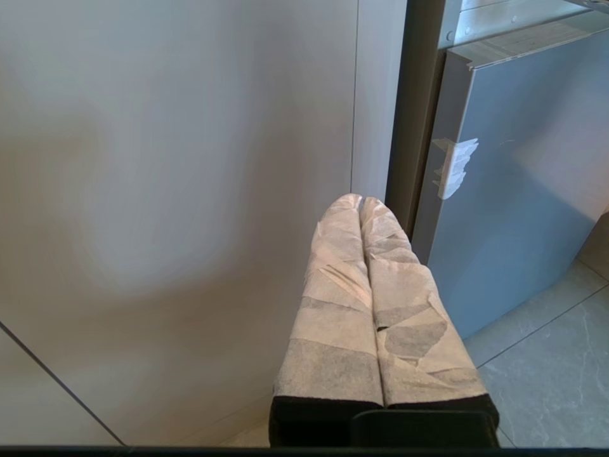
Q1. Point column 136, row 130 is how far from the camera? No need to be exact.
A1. 387 mm

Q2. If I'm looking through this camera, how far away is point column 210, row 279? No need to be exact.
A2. 559 mm

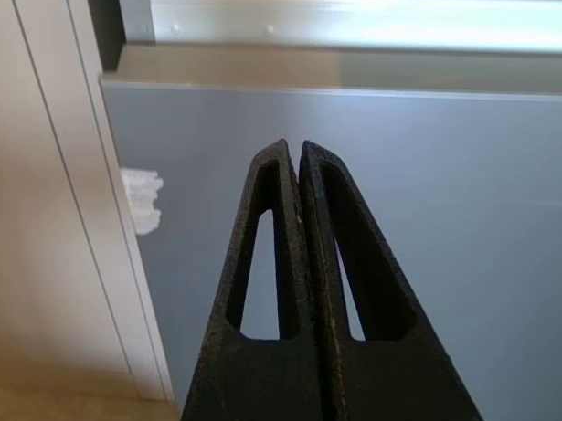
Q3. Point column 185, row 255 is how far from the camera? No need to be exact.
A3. 652 mm

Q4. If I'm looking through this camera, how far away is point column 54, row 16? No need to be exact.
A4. 539 mm

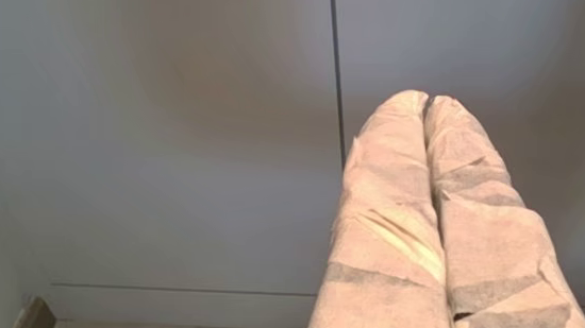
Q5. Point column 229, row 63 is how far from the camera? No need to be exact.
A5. 739 mm

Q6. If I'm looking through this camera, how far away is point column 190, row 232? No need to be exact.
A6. 973 mm

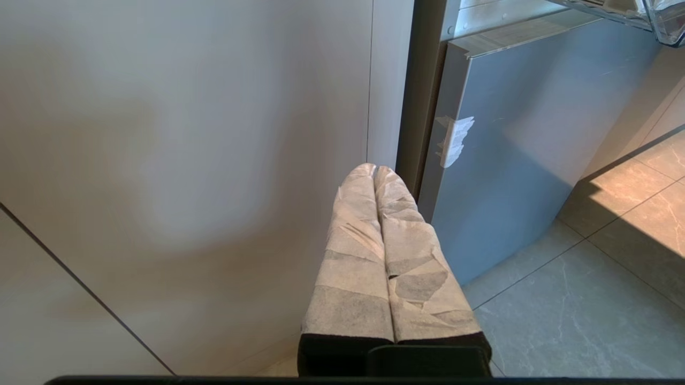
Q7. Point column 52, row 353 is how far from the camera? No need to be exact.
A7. 494 mm

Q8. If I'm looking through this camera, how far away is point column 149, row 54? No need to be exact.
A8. 328 mm

